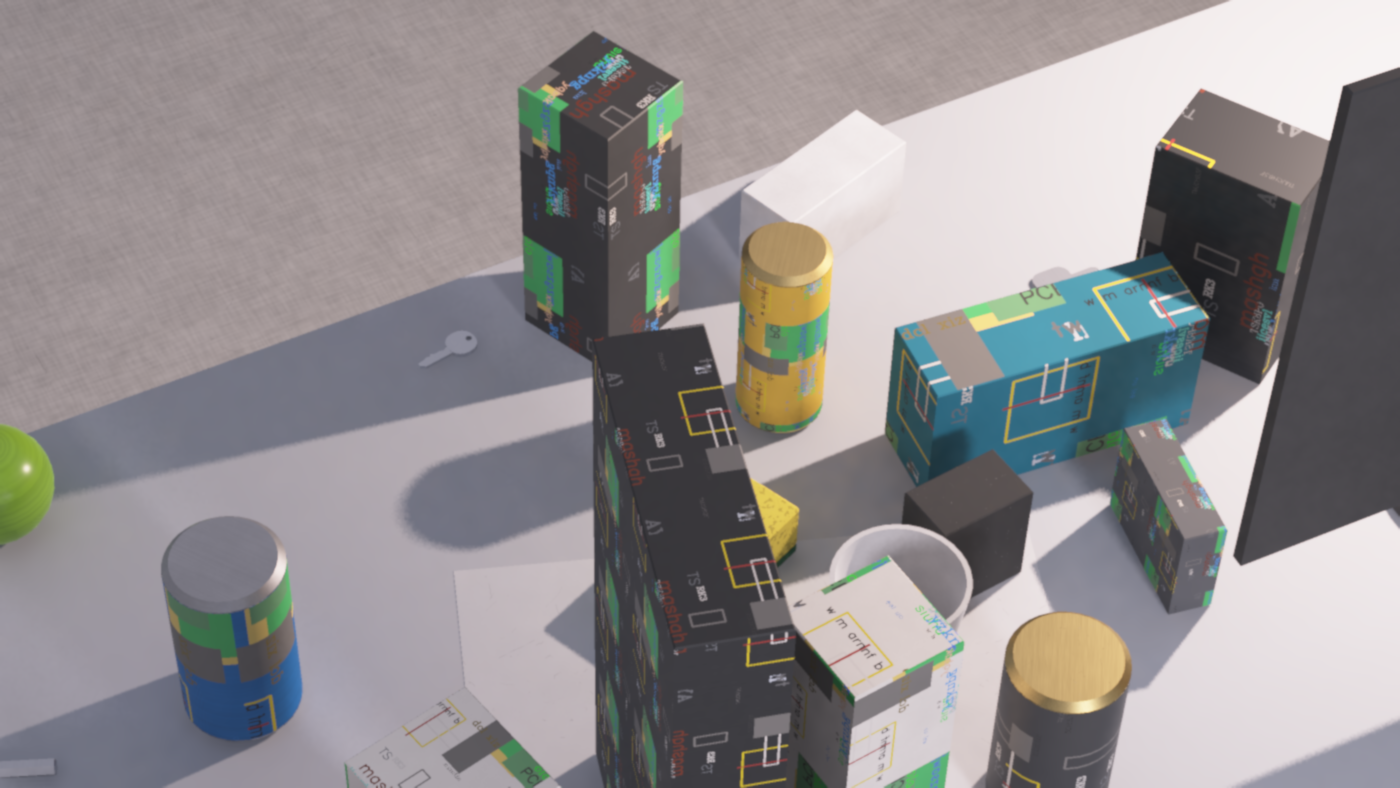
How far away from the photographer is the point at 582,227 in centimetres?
180.9

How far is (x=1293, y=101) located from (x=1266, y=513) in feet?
1.696

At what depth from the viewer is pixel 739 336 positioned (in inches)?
71.51

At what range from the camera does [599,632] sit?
5.217ft

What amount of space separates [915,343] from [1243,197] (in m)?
0.212

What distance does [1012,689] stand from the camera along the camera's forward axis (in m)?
1.586

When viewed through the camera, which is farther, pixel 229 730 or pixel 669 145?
pixel 669 145

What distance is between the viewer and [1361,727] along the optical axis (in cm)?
171.5

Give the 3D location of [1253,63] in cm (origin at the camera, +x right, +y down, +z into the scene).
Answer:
(37.6, -22.5, 208.9)

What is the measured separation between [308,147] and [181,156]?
121 millimetres

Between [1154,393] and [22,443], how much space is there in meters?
0.662

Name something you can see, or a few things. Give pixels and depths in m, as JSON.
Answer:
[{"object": "box", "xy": [1167, 516], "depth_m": 1.732}]

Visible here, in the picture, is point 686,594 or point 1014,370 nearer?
point 686,594

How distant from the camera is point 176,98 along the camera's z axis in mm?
3004

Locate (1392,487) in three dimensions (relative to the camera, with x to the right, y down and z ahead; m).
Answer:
(0.376, 0.051, 1.670)

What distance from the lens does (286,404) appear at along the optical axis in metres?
1.862

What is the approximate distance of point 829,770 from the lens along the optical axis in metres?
1.542

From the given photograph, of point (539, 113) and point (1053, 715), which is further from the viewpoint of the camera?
point (539, 113)
